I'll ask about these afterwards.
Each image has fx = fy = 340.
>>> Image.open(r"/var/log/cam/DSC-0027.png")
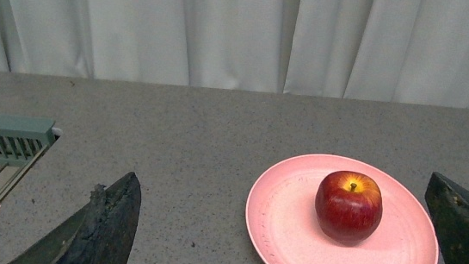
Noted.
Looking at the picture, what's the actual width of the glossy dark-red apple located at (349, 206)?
0.074 metres
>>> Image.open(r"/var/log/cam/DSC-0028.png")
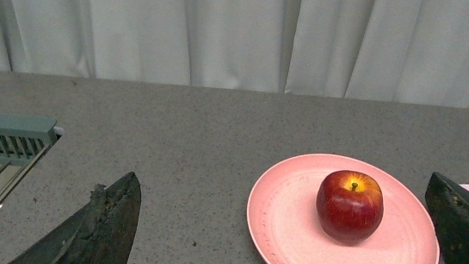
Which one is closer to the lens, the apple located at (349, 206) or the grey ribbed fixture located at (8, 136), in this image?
the apple
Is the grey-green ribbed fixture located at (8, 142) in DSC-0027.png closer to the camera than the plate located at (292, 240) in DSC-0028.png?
nope
